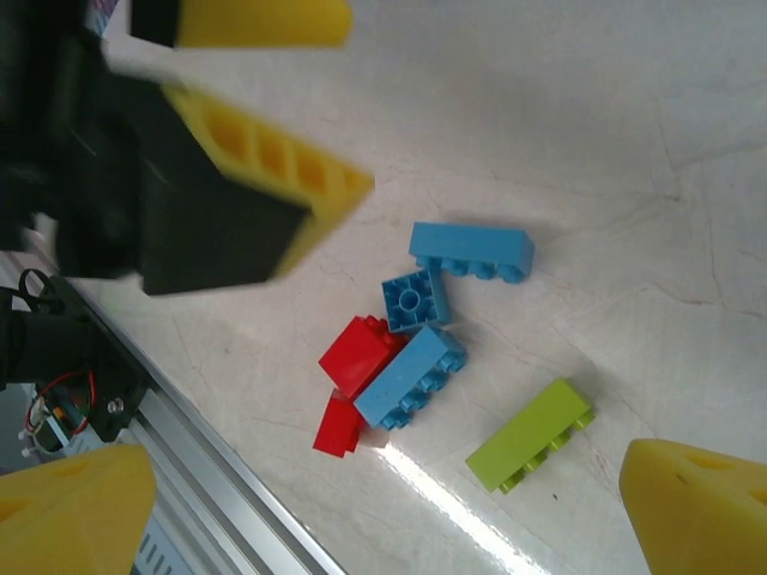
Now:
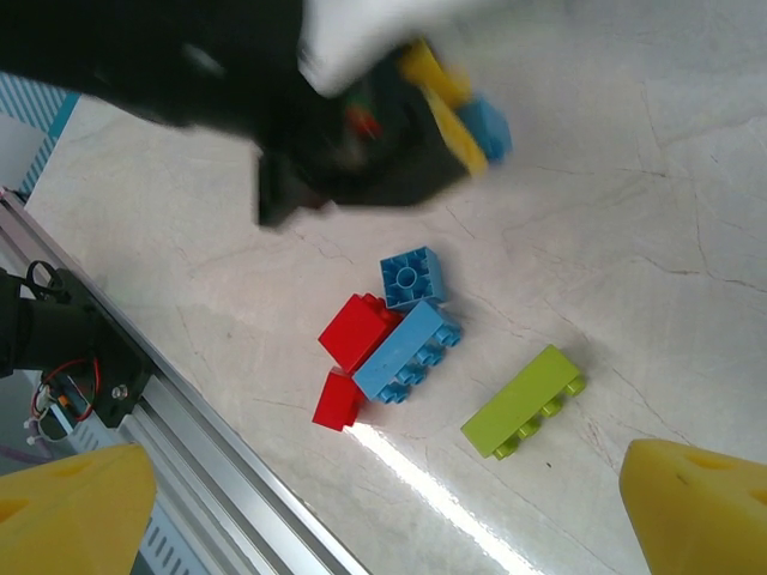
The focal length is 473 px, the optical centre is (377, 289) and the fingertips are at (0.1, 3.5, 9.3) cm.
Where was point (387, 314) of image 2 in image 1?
[390, 338]
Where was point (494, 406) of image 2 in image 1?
[500, 439]
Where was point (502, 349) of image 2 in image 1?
[508, 375]
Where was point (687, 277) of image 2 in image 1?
[700, 307]
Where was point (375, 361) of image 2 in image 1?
[377, 387]
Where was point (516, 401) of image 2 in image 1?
[523, 435]
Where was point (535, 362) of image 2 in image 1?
[542, 395]
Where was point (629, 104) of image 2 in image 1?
[642, 123]
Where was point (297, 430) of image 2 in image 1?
[297, 451]
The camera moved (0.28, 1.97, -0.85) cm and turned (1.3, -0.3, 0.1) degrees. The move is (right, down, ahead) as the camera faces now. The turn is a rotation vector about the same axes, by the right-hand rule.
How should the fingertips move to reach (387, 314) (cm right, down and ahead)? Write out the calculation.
In image 1: (390, 338)
Lens distortion: small
Without the rotation = (390, 338) rotated by (-1.3, 0.3, -0.1) degrees = (393, 349)
Shift in y = 349 - 314 = 35 px
Pixels from centre = 349 - 289 = 60 px
Depth = (focal length * move down - pixels from centre * move ahead) / shift = (473 * 1.97 - 60 * (-0.85)) / 35 = (931.81 - (-51)) / 35 = 982.81 / 35 = 28.1 cm
Right of the camera = (x - centre x) * depth / focal length = (387 - 377) * 28.1 / 473 = 0.6 cm
Down from the camera = (y - centre y) * depth / focal length = (314 - 289) * 28.1 / 473 = 1.5 cm
From the fingertips = (right, down, depth) - fingertips = (0.6, 1.5, 28.1) - (0.1, 3.5, 9.3) = (0.5, -2.0, 18.8) cm
Would the fingertips close on that exact spot? no
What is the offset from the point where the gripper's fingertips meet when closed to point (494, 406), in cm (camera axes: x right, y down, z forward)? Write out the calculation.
In image 1: (500, 439)
Lens distortion: small
Without the rotation = (500, 439) rotated by (-1.3, 0.3, -0.1) degrees = (504, 451)
Shift in y = 451 - 406 = 45 px
Pixels from centre = 451 - 289 = 162 px
Depth = (focal length * move down - pixels from centre * move ahead) / shift = (473 * 1.97 - 162 * (-0.85)) / 45 = (931.81 - (-137.7)) / 45 = 1069.51 / 45 = 23.8 cm
Right of the camera = (x - centre x) * depth / focal length = (494 - 377) * 23.8 / 473 = 5.9 cm
Down from the camera = (y - centre y) * depth / focal length = (406 - 289) * 23.8 / 473 = 5.9 cm
From the fingertips = (right, down, depth) - fingertips = (5.9, 5.9, 23.8) - (0.1, 3.5, 9.3) = (5.8, 2.4, 14.5) cm
Would the fingertips close on that exact spot? no
